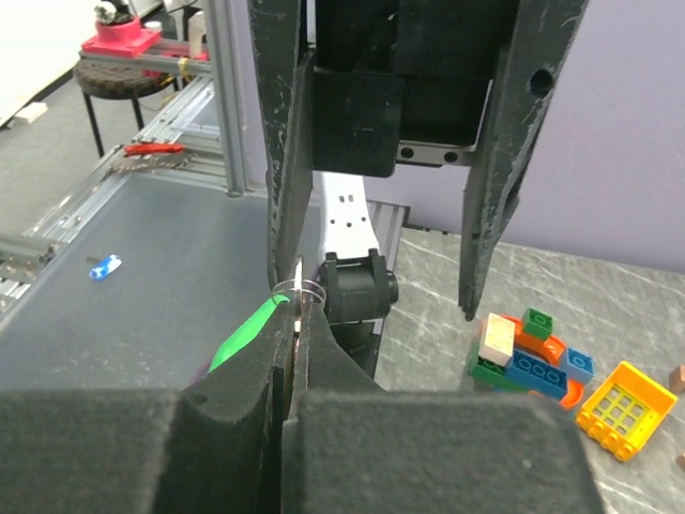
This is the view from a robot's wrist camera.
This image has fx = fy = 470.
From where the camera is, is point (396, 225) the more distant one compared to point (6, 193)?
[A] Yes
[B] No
B

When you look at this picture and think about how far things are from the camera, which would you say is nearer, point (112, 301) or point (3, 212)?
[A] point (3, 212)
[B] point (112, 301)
B

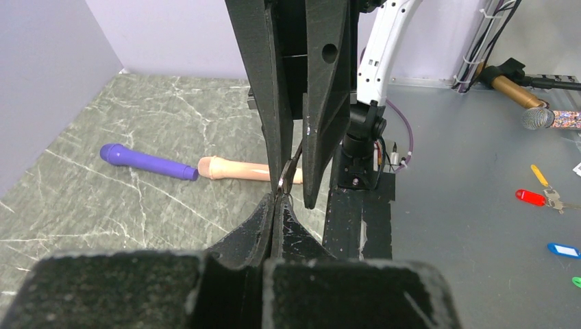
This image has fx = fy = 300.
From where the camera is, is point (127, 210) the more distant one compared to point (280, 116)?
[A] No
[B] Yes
B

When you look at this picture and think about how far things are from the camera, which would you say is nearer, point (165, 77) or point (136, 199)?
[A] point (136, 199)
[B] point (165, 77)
A

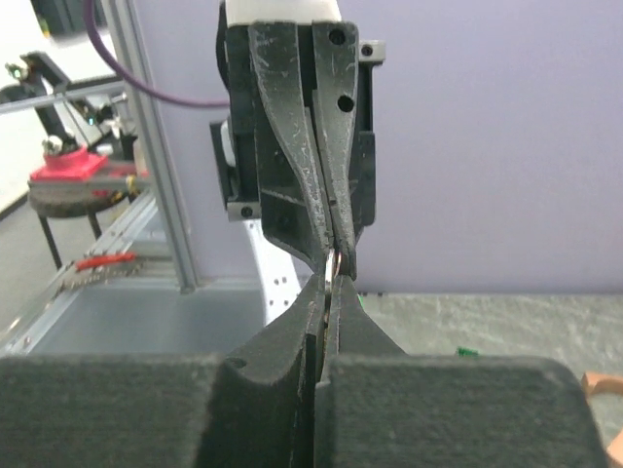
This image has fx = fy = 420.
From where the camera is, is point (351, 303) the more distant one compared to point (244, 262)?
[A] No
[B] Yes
A

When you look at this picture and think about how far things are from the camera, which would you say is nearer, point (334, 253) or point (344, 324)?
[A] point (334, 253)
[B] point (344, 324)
B

